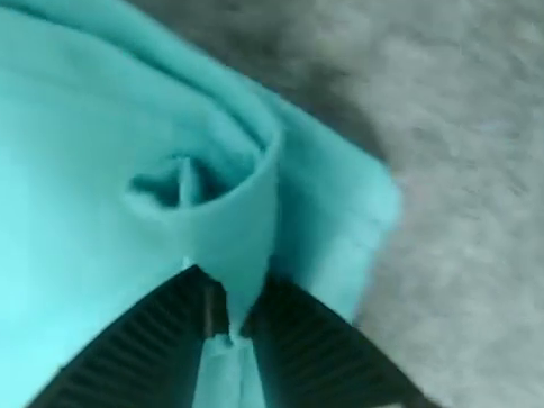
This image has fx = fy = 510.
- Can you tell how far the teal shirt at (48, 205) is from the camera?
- around 5.4 in
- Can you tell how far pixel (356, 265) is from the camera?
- around 5.7 in
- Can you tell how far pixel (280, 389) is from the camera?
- around 3.6 in
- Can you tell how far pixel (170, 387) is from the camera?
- around 3.6 in
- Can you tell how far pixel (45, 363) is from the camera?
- around 5.9 in
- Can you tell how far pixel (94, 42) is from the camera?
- around 4.9 in
